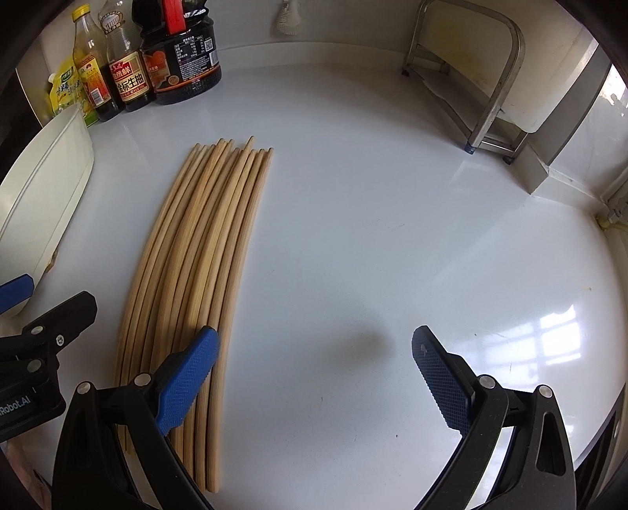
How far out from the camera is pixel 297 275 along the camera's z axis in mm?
137

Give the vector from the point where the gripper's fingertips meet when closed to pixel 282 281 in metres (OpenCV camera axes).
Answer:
(-0.020, -0.028, 0.005)

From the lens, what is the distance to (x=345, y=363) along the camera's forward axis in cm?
11.8

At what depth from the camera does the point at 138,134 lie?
0.198 meters

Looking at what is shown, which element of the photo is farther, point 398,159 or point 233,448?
point 398,159

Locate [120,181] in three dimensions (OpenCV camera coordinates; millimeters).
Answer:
(-187, -83, 165)

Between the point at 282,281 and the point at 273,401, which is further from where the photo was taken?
the point at 282,281

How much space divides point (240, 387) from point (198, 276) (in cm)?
6.5

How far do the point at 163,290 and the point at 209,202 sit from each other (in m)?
0.066

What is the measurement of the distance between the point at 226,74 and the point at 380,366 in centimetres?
40.6

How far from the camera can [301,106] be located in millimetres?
211

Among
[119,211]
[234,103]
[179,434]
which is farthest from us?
[234,103]

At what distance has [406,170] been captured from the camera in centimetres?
17.7

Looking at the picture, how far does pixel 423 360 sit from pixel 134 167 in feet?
0.907

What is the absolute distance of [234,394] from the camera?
0.108 meters

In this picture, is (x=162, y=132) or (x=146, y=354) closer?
(x=146, y=354)

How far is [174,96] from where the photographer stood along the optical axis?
21.3cm

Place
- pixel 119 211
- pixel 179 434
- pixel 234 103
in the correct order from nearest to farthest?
pixel 179 434
pixel 119 211
pixel 234 103

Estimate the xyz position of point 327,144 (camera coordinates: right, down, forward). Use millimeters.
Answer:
(10, -103, 184)

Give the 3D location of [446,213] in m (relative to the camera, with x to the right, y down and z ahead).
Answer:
(0.100, -0.041, 0.162)

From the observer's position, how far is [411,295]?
13.5 centimetres

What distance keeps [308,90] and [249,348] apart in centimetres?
27.7

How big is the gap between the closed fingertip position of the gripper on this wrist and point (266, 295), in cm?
3.5

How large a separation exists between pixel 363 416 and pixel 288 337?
0.192 feet

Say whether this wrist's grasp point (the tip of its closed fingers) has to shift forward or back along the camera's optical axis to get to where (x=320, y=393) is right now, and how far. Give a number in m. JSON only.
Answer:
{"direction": "back", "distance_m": 0.018}

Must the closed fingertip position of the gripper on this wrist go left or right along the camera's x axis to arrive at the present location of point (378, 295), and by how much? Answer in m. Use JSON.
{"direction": "right", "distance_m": 0.035}

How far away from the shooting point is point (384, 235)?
150 mm
